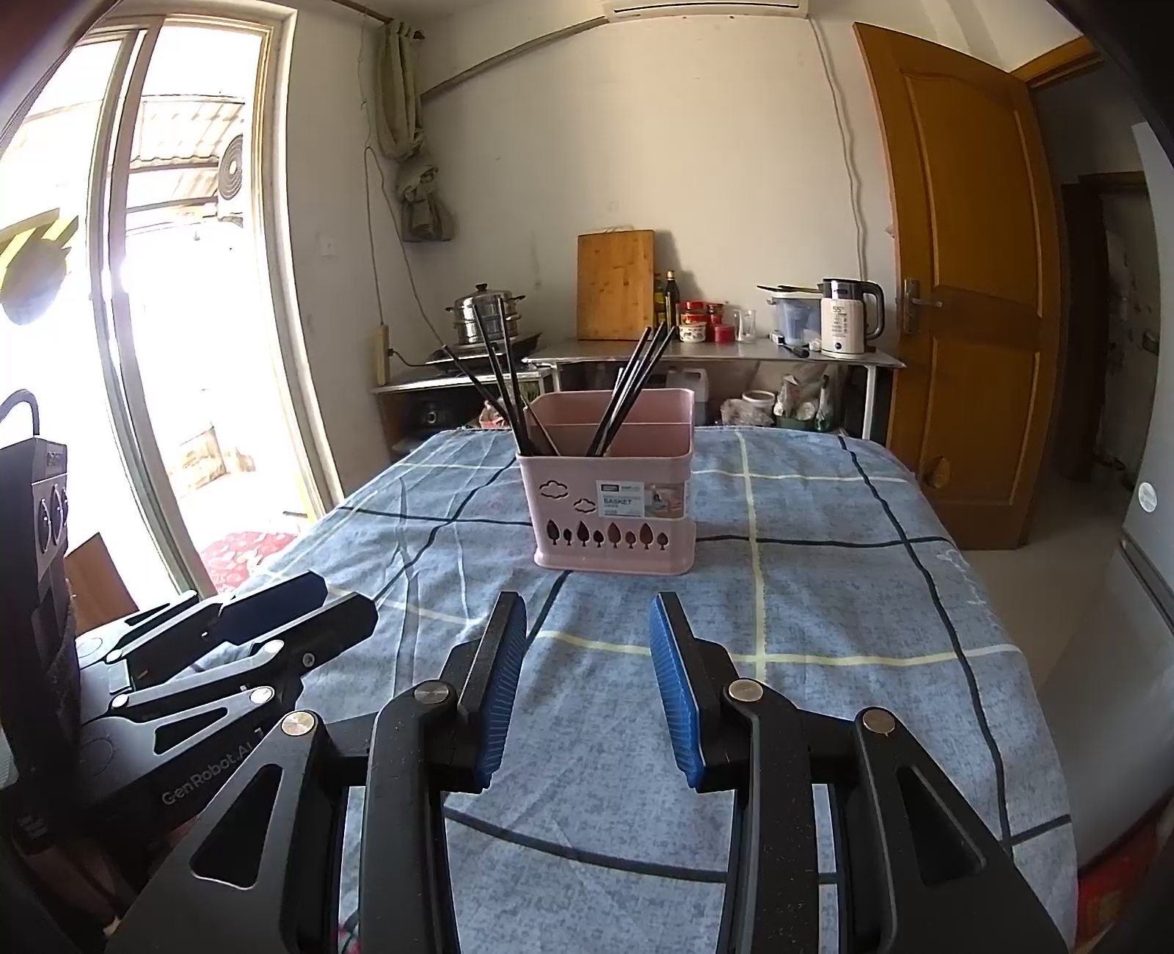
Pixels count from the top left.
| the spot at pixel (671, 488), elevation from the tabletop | 8 centimetres. |
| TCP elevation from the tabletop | 15 centimetres. |
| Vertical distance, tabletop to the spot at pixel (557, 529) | 3 centimetres. |
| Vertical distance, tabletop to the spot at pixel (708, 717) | 17 centimetres. |
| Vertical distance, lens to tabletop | 24 centimetres. |
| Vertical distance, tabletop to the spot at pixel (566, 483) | 8 centimetres. |
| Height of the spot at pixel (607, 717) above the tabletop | 0 centimetres. |
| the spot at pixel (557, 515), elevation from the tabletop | 5 centimetres. |
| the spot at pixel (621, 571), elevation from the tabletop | 0 centimetres. |
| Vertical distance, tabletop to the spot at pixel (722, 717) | 17 centimetres. |
